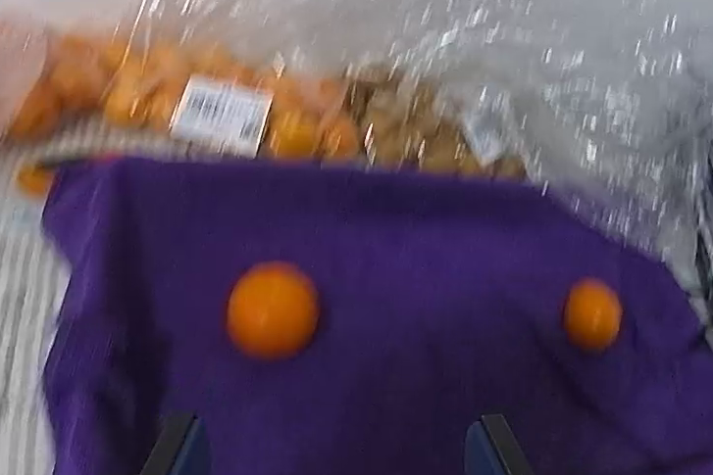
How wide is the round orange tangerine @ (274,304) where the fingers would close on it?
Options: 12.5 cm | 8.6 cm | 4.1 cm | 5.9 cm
4.1 cm
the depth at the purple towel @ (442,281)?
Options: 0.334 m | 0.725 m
0.334 m
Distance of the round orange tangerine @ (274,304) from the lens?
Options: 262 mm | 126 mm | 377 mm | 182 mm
262 mm
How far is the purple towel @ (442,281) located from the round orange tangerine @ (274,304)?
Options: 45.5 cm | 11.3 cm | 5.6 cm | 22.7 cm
11.3 cm
